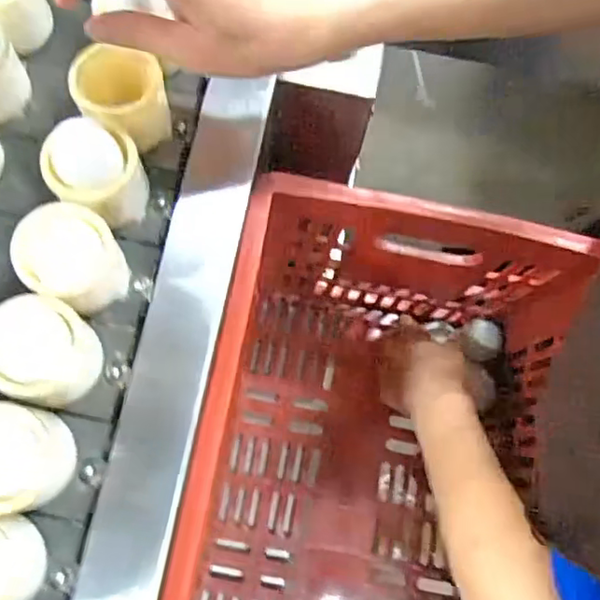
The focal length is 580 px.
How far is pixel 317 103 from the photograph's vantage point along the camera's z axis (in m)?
0.49

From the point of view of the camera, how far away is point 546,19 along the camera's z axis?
0.36 metres

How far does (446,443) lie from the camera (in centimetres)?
45.4

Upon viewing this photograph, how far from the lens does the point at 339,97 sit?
483 mm

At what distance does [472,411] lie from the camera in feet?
1.57

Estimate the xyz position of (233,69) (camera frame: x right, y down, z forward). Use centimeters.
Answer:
(-4.0, -13.8, 34.7)

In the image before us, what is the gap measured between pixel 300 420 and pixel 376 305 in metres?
0.16

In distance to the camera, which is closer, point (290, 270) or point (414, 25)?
point (414, 25)

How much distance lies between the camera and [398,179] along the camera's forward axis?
1561 millimetres

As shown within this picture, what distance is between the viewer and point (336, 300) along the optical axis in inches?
26.52

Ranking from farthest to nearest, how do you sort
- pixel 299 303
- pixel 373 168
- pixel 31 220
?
pixel 373 168, pixel 299 303, pixel 31 220

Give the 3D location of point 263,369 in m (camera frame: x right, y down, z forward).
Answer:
(-0.041, 0.078, 0.647)

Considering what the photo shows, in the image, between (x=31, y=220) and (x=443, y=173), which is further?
(x=443, y=173)

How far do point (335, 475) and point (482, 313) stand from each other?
232 millimetres

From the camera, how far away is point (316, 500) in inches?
24.01

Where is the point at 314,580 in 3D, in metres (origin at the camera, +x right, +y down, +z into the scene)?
(0.015, 0.284, 0.588)

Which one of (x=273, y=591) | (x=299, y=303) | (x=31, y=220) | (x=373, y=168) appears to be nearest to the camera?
(x=31, y=220)

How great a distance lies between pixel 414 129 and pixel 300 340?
3.252 feet

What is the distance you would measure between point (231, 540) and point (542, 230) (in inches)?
16.47

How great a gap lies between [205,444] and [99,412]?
0.17m

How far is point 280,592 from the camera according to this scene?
0.58 m

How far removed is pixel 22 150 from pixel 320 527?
452 mm

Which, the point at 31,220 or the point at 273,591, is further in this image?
the point at 273,591
